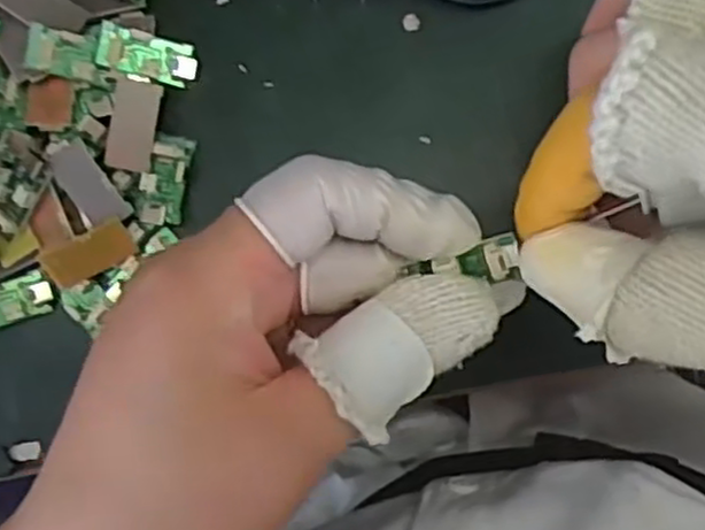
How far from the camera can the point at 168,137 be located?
0.955 ft

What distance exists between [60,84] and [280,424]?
154 mm

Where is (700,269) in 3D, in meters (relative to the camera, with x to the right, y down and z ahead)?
(0.074, 0.001, 0.176)

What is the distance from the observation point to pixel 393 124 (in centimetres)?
28.5

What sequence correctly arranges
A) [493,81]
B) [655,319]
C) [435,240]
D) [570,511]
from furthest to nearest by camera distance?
[493,81] > [570,511] > [435,240] > [655,319]

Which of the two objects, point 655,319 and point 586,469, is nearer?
point 655,319

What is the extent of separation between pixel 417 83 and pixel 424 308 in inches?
4.13

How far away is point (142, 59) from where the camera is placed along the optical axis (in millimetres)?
288

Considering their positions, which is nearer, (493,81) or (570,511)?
(570,511)

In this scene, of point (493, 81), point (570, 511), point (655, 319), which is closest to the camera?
point (655, 319)

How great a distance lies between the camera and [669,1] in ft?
0.591

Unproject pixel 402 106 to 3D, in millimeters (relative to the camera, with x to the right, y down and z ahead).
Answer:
(17, -53, 285)

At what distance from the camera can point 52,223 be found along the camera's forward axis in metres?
0.289

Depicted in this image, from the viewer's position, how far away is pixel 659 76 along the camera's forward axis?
0.167 metres

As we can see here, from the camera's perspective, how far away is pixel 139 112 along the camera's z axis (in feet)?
0.943

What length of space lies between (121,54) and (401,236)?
136 millimetres

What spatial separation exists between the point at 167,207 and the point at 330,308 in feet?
0.315

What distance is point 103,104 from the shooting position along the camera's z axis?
11.38 inches

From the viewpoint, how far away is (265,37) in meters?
0.292

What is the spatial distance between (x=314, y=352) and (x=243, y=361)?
18mm

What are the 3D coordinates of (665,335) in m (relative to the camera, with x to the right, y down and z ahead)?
(0.067, 0.015, 0.179)

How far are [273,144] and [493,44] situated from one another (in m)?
0.081
